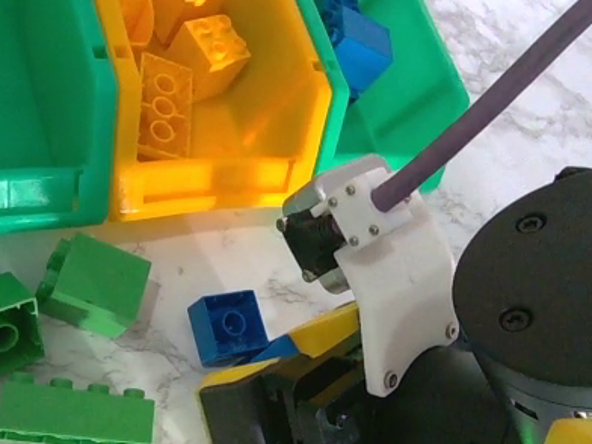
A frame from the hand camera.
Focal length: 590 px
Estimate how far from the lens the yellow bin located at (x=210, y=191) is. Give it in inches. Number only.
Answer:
11.9
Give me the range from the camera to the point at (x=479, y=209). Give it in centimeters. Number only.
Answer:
49.9
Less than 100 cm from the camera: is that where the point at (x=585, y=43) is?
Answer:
yep
